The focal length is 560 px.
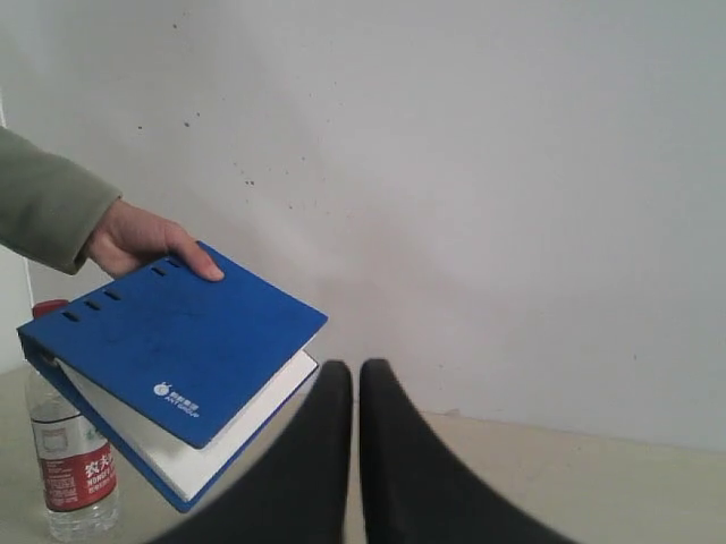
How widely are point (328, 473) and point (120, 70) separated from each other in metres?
0.938

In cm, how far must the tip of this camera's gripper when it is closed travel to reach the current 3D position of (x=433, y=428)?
64.9

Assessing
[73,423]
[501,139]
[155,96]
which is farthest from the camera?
[155,96]

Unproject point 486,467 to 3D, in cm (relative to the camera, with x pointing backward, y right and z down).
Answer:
(-63.0, 14.0, 24.5)

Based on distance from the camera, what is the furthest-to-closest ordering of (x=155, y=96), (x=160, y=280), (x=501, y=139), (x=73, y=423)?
(x=155, y=96)
(x=501, y=139)
(x=73, y=423)
(x=160, y=280)

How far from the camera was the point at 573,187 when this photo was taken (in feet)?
2.093

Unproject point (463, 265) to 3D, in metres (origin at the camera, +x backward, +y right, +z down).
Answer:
(-0.709, 0.129, 0.021)

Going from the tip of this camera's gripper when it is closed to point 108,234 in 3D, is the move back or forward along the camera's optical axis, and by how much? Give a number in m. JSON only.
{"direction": "forward", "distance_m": 0.325}

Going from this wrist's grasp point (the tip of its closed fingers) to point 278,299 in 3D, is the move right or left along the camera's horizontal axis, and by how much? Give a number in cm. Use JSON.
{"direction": "left", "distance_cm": 6.4}

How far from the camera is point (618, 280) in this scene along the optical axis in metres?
0.637

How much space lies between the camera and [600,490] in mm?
574

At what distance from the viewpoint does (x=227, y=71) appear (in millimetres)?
799

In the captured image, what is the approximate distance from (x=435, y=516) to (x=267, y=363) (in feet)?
1.067

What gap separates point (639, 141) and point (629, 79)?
0.214ft

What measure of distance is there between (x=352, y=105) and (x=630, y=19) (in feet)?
1.078

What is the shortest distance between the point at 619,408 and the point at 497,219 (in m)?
0.264

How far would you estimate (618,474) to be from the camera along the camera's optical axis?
23.62 inches

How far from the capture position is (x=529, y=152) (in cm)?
65.0

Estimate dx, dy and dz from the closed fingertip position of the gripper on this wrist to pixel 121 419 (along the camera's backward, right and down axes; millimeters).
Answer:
(-219, -144, 71)

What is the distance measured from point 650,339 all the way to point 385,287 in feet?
1.059

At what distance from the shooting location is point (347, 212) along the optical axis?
0.762 metres

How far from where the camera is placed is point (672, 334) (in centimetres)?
62.5

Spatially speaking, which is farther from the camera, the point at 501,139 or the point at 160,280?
the point at 501,139

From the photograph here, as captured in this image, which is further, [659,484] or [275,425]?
[275,425]

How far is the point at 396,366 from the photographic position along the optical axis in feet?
2.556

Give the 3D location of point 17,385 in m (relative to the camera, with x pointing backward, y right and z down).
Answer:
(-0.967, -0.589, 0.235)

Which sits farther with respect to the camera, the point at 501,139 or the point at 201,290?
the point at 501,139
